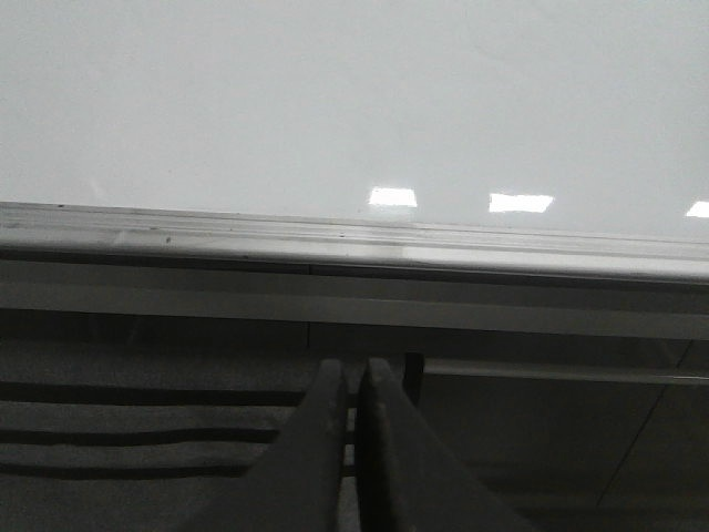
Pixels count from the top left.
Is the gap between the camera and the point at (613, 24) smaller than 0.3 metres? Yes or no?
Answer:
yes
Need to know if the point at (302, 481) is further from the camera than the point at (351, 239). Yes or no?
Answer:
no
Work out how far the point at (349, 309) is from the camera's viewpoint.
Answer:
approx. 0.277 metres
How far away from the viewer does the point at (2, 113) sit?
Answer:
approx. 0.243 metres
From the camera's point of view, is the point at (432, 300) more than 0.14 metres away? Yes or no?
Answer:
yes
